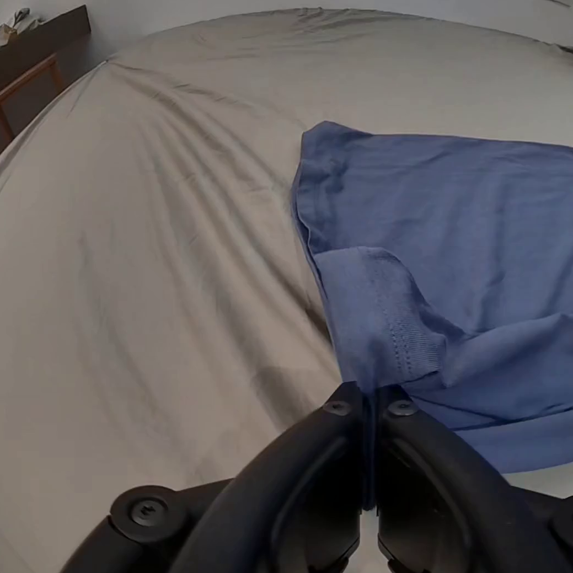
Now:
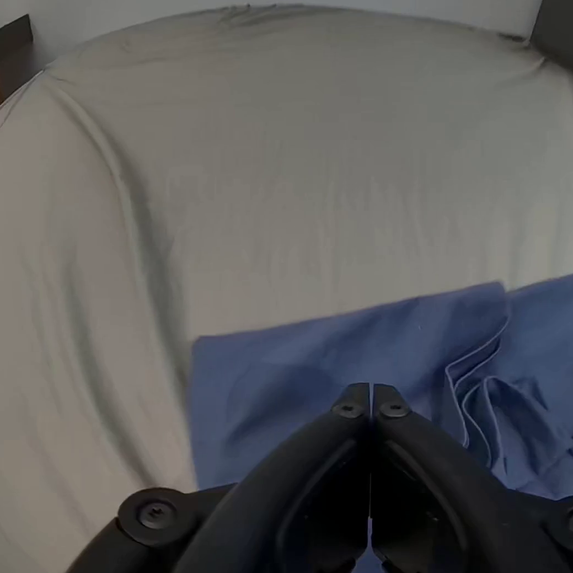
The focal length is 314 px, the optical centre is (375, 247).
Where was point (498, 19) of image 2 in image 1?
[560, 32]
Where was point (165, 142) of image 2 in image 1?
[293, 140]
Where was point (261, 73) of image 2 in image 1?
[366, 79]
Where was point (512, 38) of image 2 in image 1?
out of view
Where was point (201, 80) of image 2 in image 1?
[306, 81]
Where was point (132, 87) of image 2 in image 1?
[229, 82]
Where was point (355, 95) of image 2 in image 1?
[463, 109]
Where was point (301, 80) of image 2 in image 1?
[408, 90]
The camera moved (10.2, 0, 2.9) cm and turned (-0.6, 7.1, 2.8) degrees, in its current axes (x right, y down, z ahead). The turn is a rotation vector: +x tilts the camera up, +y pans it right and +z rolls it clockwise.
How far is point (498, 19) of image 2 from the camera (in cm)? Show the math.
Same point in image 1: (560, 32)
Lens distortion: too large to triangulate
Depth ≈ 111.7 cm
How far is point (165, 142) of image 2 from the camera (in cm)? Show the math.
Same point in image 1: (293, 140)
Lens distortion: too large to triangulate
Depth ≈ 30.6 cm
